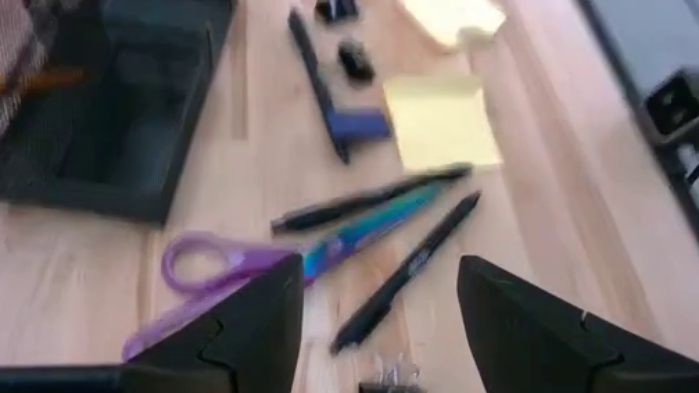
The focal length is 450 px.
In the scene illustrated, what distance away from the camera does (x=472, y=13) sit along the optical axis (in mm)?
392

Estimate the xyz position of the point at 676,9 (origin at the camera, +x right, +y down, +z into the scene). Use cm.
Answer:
(149.1, -85.5, 205.2)

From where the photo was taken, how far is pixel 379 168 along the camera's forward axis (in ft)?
0.999

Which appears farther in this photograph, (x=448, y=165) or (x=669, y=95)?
(x=669, y=95)

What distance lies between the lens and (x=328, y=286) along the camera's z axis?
0.260 metres

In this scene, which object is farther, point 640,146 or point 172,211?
point 640,146

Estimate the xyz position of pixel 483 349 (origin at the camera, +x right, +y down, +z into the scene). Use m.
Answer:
(0.027, 0.031, 0.092)

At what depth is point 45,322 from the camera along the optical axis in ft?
0.729

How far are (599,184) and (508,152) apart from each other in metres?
0.073

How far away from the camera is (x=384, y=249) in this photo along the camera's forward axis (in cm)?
27.8

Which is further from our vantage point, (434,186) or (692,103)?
(692,103)

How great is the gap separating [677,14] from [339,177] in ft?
7.954

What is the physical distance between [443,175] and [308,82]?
0.389 feet

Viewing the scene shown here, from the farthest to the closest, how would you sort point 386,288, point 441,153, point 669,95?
point 669,95 > point 441,153 > point 386,288

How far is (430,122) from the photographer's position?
331 mm

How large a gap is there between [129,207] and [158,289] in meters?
0.048

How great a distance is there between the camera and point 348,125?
0.308 m

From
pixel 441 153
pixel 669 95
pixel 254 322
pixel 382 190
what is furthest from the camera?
pixel 669 95

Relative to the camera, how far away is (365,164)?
0.998 ft

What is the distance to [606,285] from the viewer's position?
297 millimetres

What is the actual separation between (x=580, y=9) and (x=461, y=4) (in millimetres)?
132

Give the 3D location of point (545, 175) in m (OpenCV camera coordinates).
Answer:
(0.143, -0.015, 0.330)
